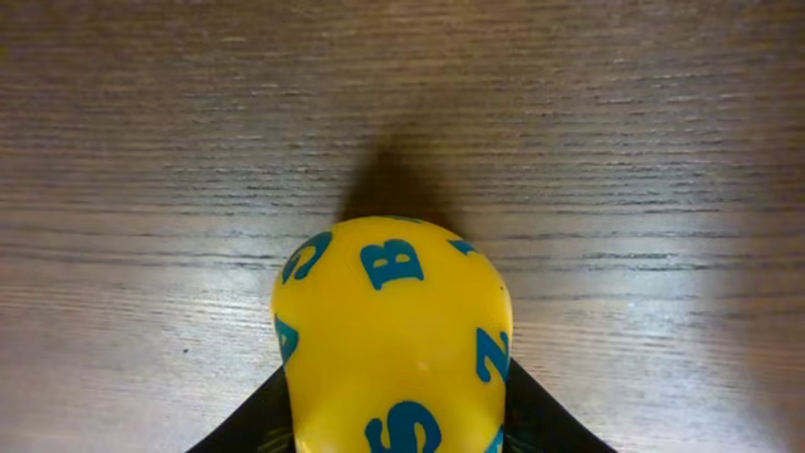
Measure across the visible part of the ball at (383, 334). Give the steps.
Actual size ≈ 4.8 cm
Opposite edges: (277, 334), (512, 334)
Apparent size = 512 - 277 = 235 px
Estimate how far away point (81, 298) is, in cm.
14.7
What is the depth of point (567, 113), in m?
0.095
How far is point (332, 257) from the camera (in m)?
0.080
